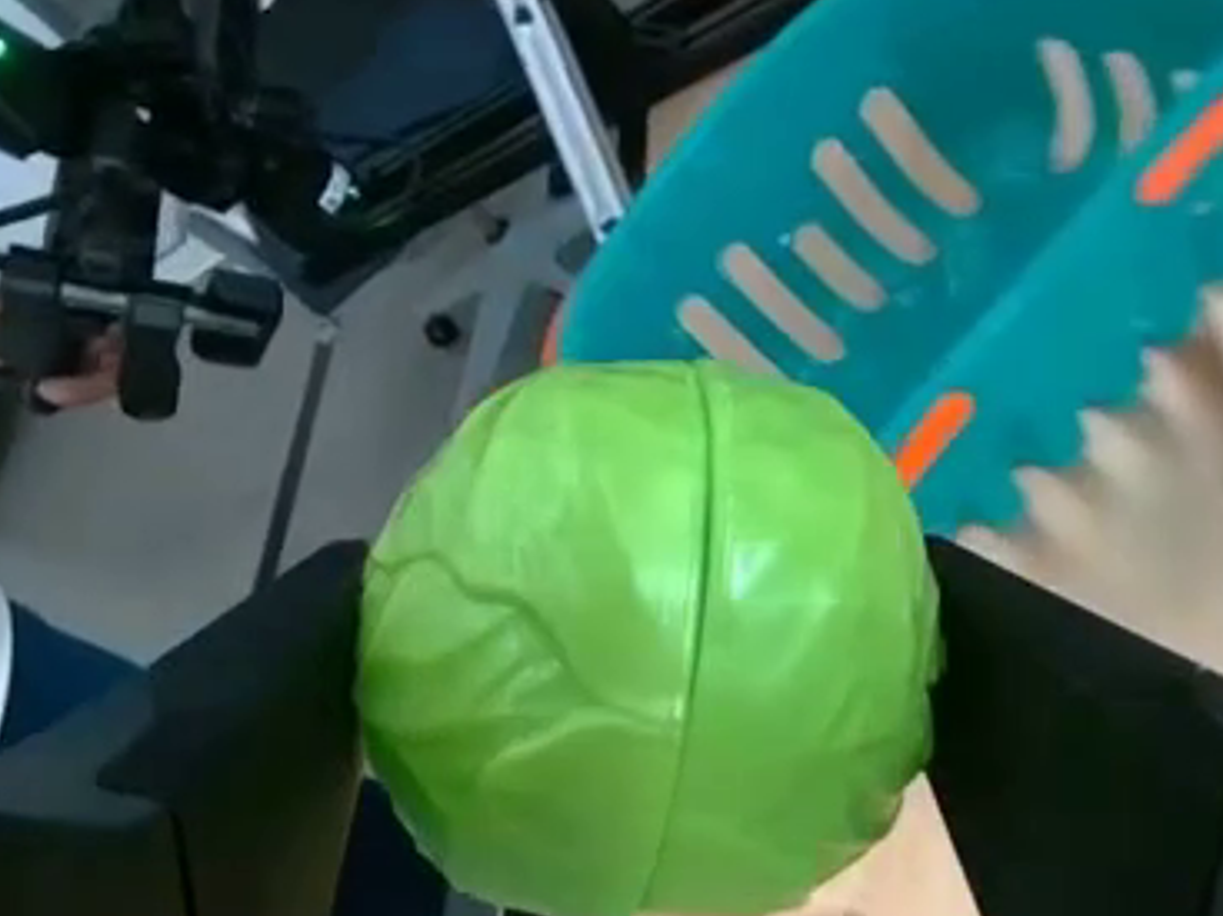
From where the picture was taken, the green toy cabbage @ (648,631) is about 8.2 cm away.
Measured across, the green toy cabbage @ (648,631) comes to 4.9 cm.
